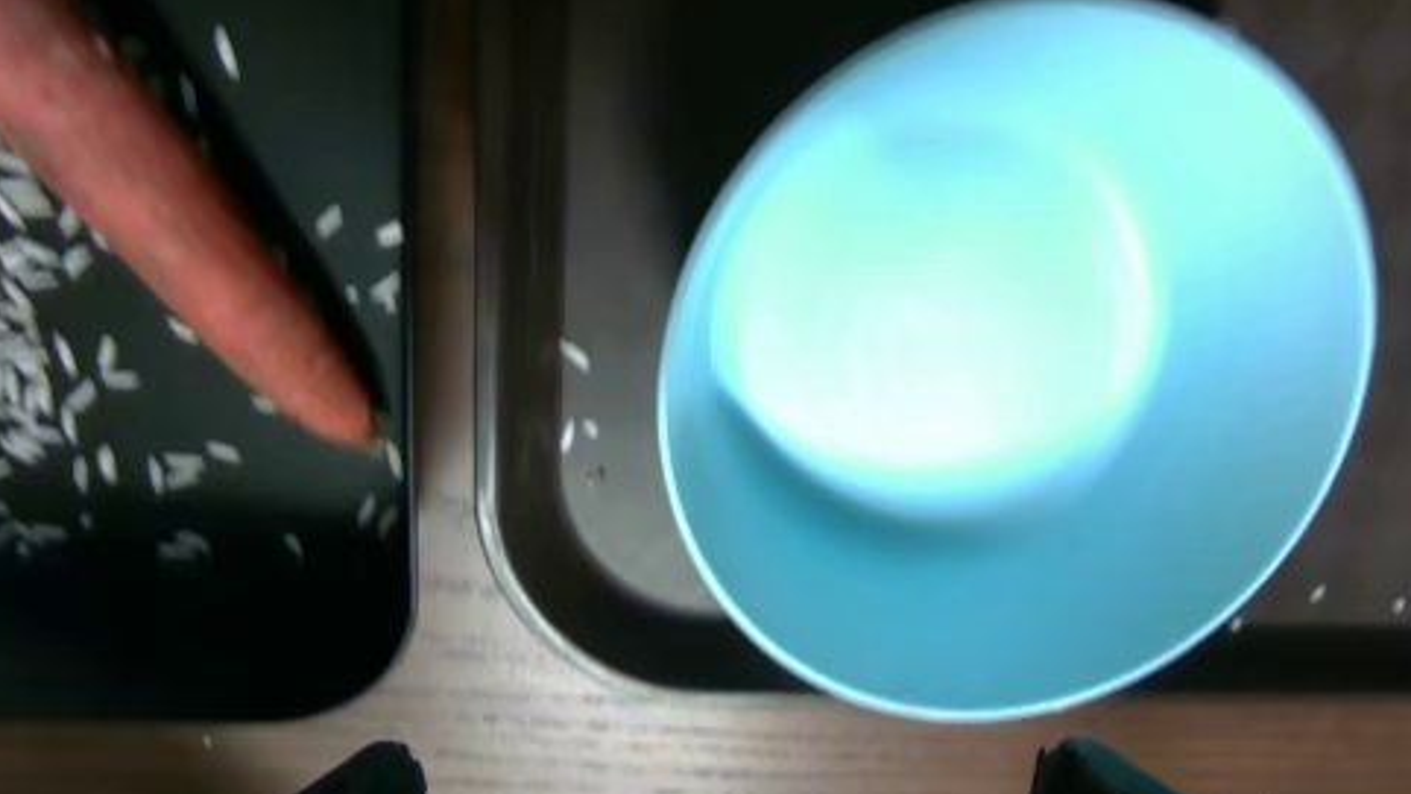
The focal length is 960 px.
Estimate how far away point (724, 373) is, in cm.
19.0
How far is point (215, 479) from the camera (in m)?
0.189
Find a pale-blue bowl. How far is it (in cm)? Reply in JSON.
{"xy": [982, 616], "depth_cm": 19.1}
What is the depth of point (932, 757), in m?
0.238
